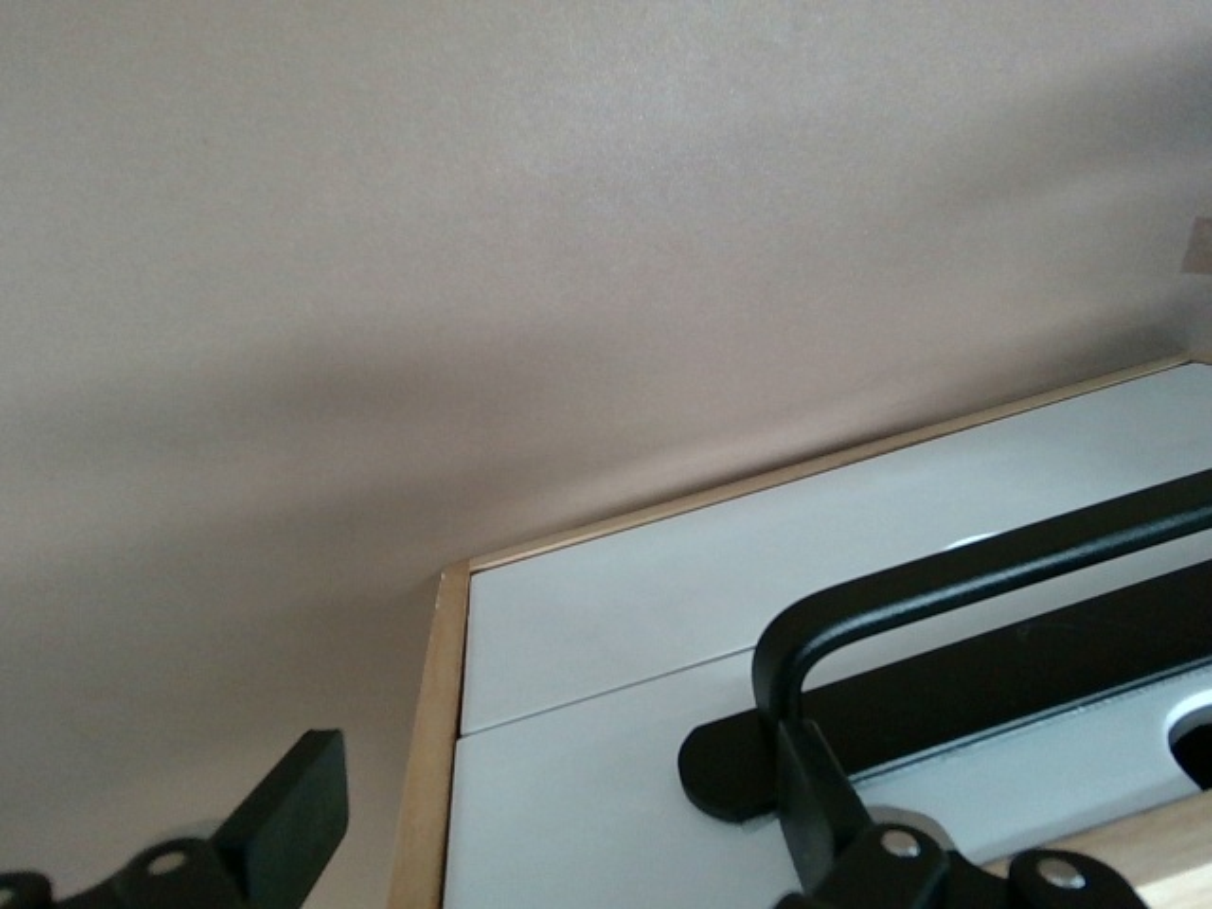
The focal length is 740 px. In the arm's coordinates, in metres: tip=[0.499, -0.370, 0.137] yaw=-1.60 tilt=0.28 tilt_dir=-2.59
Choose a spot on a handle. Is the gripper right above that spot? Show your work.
Handle: at (985, 567)
Spot straight below the gripper: (531, 510)
Offset right in the picture ≈ 0.085 m
Offset up in the picture ≈ 0.042 m (as if seen from straight overhead; perspective puts the point's pixel below the landing spot)
Picture right, in the arm's axes = (cos(yaw), sin(yaw)) = (cos(-1.60), sin(-1.60)) = (-0.029, -1.000)
Picture up, in the arm's axes = (-sin(yaw), cos(yaw)) = (1.000, -0.029)
Move = offset right × picture right + offset up × picture up = 0.085 × (-0.029, -1.000) + 0.042 × (1.000, -0.029) = (0.040, -0.086) m
New position = tip + move = (0.499, -0.370) + (0.040, -0.086) = (0.539, -0.456) m
Distance to move = √(0.040² + (-0.086)²) = 0.095 m
Lined up (within 0.02 m)? 0.095 ≥ 0.02, so no
